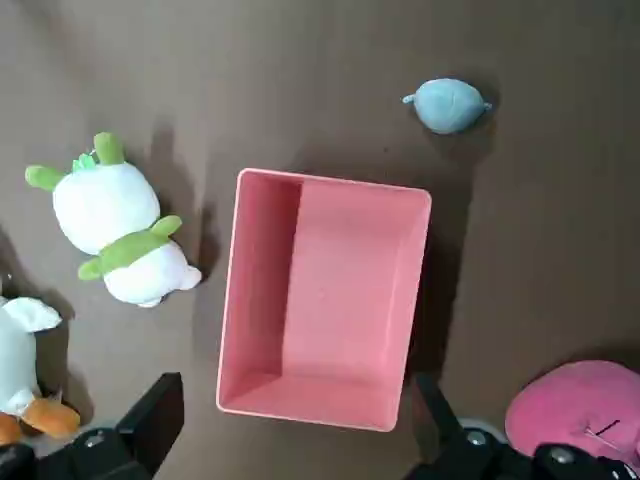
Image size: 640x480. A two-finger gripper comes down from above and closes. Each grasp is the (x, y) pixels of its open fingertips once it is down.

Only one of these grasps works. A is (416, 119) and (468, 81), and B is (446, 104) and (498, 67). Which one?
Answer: A

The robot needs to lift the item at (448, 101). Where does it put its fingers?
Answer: [[426, 79], [468, 130]]

